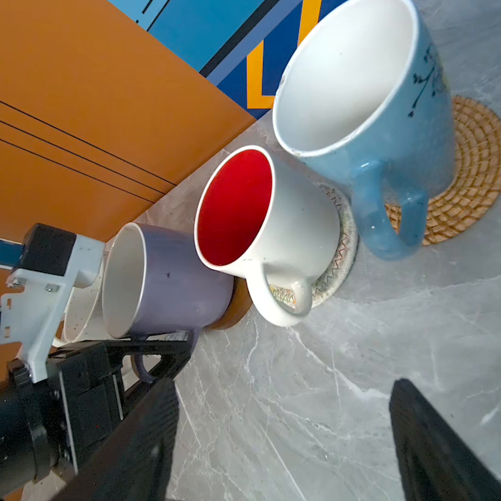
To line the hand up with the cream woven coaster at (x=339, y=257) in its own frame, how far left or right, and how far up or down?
right by 4.2 cm / down by 4.6 cm

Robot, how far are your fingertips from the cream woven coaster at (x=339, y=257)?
15.3 cm

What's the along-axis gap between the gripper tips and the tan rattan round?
12.7 cm

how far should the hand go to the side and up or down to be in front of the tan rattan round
right by 12.0 cm / up by 2.7 cm

